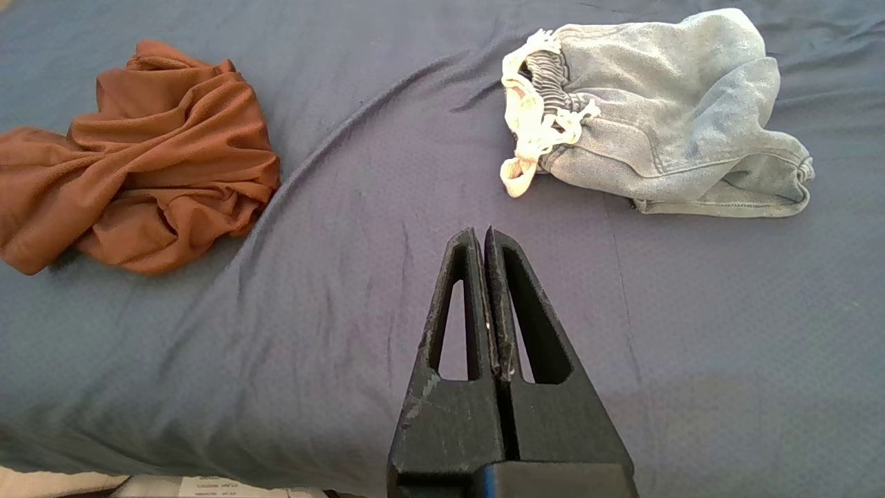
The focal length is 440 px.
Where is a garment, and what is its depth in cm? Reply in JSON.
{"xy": [640, 97], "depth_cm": 36.2}
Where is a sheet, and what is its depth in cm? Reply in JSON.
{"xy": [222, 369], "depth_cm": 35.6}
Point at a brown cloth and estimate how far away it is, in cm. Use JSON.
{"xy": [155, 180], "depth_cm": 39.4}
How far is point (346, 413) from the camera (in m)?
0.336
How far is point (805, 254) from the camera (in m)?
0.347
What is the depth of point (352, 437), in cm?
33.2
